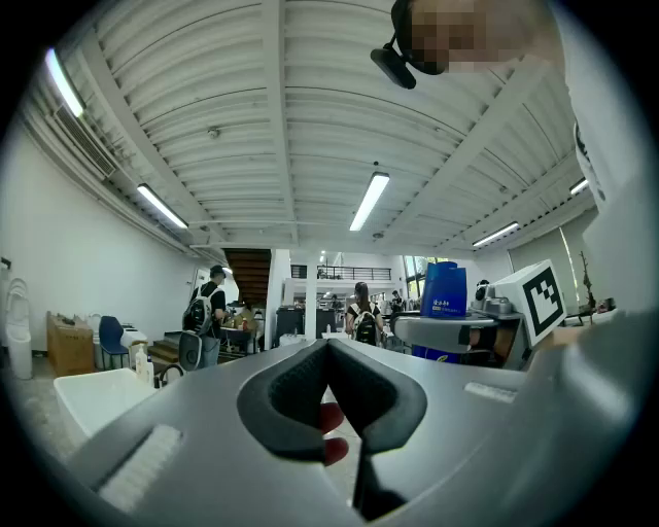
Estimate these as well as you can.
measured depth of pixel (426, 240)	3.51 metres.
pixel (263, 329) range from camera	3.24 metres.
depth at pixel (442, 179)	1.57 metres.
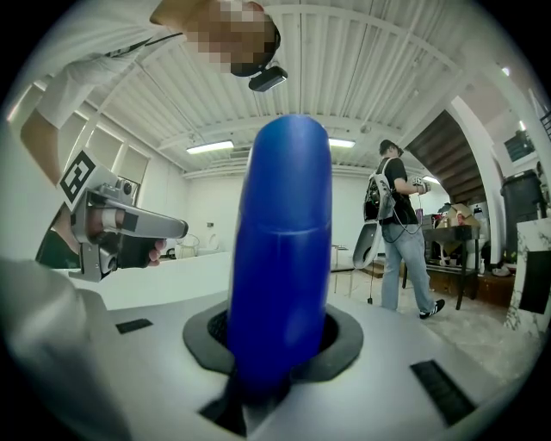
measured depth of the blue bottle seen at (284, 250)	0.10 metres.
pixel (324, 272) range from camera	0.11 metres.
depth at pixel (305, 332)	0.10 metres.
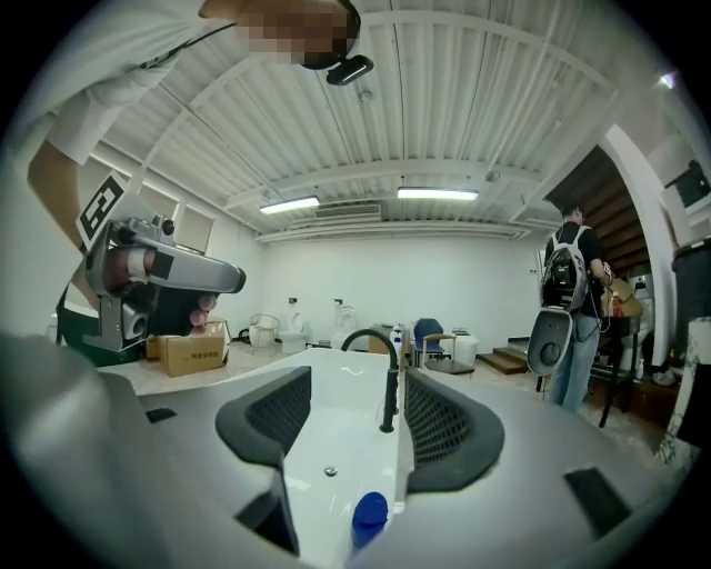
measured depth of pixel (336, 263)	3.62 metres.
the black faucet seen at (391, 379) range from camera	0.43 metres.
depth at pixel (360, 229)	3.17 metres.
